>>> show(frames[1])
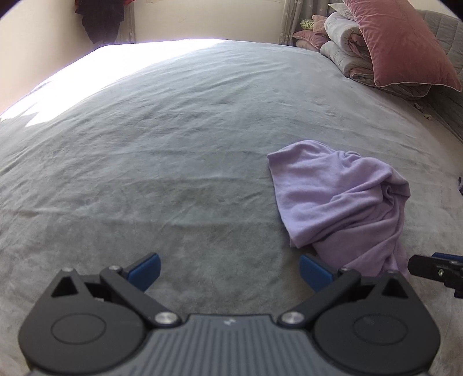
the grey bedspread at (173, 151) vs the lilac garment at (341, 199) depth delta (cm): 10.7
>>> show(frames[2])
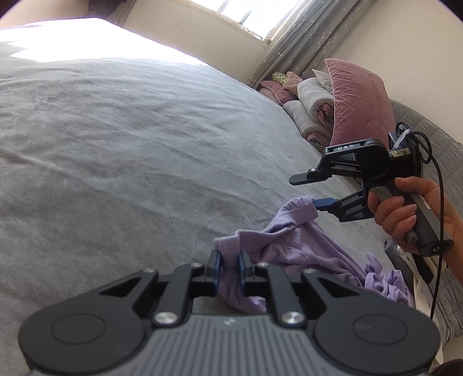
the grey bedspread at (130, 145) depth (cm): 22.6
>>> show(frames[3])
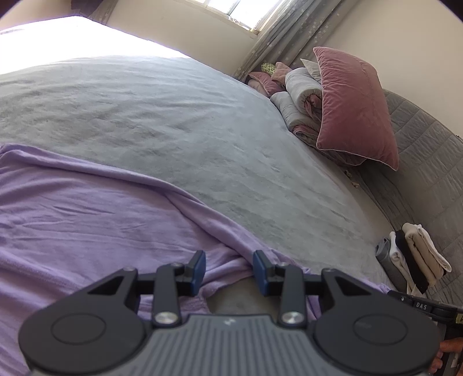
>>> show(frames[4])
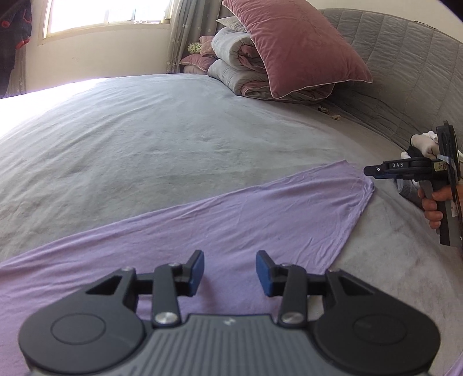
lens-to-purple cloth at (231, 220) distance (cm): 22.1
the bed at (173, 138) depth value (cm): 35.3
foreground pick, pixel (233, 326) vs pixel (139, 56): pixel (233, 326)
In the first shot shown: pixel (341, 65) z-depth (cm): 73.9
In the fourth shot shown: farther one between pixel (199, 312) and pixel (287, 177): pixel (287, 177)
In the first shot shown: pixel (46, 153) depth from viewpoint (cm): 27.5
